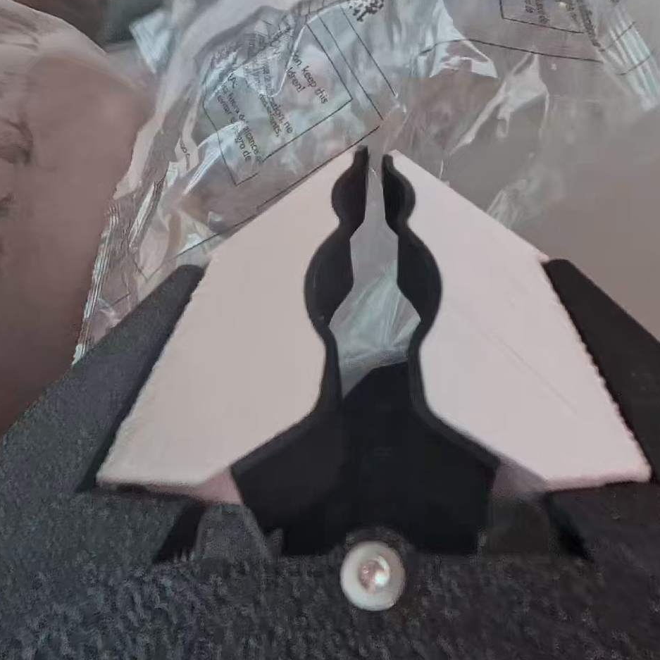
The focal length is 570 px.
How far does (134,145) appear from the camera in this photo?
0.274 metres

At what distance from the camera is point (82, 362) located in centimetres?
8.4

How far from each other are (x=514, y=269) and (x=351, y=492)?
118 millimetres

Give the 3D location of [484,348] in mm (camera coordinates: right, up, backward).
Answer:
(22, -2, -80)

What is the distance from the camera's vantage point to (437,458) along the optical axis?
0.080 metres

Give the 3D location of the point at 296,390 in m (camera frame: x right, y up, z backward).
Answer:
(-0.004, -0.007, -0.078)

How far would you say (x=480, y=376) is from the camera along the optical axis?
77 millimetres

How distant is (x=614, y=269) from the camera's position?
6.69 inches

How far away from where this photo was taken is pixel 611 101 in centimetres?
17.4

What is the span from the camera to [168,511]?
0.223 ft

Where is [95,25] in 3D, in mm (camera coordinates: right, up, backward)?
(-178, 235, -410)

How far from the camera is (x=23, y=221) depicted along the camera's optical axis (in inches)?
9.64

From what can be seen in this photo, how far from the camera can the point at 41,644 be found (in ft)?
0.185

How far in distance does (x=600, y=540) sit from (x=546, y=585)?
11mm
